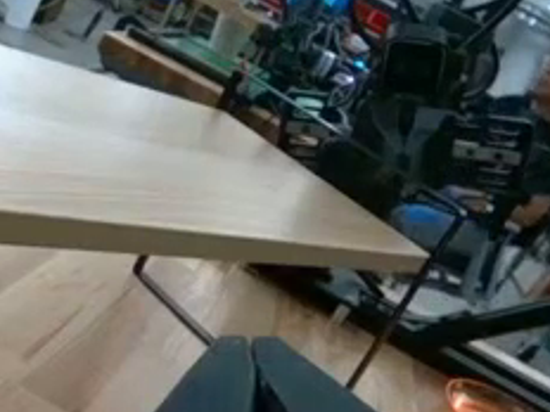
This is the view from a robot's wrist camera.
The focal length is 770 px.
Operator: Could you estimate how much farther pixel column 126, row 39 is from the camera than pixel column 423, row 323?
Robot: 1007 mm
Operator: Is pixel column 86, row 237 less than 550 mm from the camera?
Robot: Yes
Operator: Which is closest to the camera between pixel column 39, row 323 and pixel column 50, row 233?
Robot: Pixel column 50, row 233
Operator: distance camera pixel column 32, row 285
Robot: 505 mm
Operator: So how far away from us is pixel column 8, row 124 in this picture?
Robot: 301 mm
